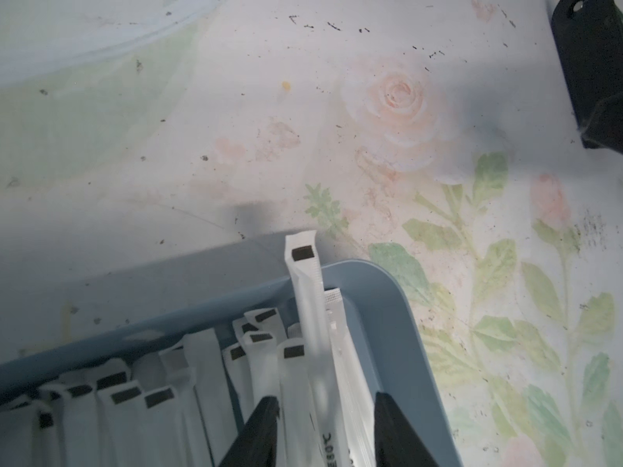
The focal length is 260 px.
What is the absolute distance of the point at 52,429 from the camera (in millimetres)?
101

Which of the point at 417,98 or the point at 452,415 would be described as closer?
the point at 452,415

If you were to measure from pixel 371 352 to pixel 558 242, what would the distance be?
188 mm

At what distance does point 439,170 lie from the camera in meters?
0.194

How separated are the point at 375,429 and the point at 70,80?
0.706 ft

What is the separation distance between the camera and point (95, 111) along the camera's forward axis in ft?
0.492

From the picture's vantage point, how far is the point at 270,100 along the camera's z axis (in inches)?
6.93

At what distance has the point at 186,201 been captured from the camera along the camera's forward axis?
0.486 feet

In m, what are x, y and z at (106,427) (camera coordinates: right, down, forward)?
(-0.081, 0.072, 0.104)

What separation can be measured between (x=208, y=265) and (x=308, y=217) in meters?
0.062

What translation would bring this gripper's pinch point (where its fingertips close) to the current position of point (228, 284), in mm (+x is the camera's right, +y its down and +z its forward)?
(-49, -30, 49)

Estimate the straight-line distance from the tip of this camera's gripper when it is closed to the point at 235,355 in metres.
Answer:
0.050

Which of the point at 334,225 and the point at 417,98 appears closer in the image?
the point at 334,225

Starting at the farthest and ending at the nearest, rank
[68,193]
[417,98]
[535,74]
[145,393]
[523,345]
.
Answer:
[535,74] > [417,98] > [523,345] > [68,193] > [145,393]

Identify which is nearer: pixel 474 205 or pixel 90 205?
pixel 90 205

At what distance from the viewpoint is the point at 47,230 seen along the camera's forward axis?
0.430 feet

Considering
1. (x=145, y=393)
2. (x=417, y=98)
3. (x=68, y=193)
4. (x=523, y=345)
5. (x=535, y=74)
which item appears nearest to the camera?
(x=145, y=393)

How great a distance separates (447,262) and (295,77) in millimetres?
158

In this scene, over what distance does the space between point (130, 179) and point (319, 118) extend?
116mm

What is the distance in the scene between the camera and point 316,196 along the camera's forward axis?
0.166 m

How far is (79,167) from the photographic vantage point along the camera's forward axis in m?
0.141

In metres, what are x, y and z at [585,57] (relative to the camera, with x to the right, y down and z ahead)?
(0.261, -0.157, 0.245)

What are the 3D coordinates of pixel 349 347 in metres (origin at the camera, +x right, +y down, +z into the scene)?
(0.021, 0.058, 0.138)

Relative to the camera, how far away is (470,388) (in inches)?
6.14

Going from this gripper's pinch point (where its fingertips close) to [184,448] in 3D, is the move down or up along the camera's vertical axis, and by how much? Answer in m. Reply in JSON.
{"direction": "down", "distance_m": 0.029}

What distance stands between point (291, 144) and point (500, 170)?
17.2cm

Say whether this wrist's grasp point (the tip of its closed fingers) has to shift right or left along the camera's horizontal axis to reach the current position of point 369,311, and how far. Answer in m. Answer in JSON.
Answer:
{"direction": "right", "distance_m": 0.028}
